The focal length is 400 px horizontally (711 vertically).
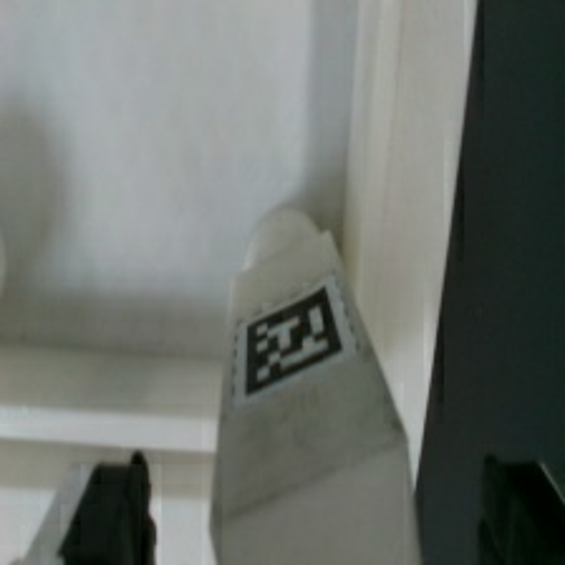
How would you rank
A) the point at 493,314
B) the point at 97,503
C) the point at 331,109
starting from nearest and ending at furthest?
the point at 97,503, the point at 331,109, the point at 493,314

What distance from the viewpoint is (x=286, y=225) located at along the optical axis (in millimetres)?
137

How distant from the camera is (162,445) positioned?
0.13 meters

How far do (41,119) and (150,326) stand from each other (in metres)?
0.05

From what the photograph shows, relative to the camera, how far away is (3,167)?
132 millimetres

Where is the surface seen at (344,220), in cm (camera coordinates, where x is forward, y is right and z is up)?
(14.3, 2.1, 1.2)

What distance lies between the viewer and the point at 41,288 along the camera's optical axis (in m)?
0.14

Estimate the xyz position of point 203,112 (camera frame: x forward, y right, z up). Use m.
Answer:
(0.134, -0.028, 0.031)

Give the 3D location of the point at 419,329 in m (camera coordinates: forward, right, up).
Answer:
(0.127, 0.042, -0.009)

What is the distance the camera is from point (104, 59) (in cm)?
12.9

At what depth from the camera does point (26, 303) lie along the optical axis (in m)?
0.14

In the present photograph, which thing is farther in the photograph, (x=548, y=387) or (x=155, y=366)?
(x=548, y=387)

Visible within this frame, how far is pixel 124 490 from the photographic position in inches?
2.97

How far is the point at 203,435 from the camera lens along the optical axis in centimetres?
13.0

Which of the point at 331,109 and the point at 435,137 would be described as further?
the point at 331,109

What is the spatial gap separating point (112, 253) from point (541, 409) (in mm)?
176

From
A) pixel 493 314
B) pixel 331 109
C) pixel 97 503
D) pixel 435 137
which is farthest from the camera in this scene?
pixel 493 314

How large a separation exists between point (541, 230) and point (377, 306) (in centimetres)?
7.8

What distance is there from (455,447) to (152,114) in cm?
14.2

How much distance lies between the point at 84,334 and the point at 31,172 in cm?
3.5

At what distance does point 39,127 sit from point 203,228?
0.06 m

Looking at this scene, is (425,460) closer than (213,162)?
No

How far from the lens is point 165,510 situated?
0.13m
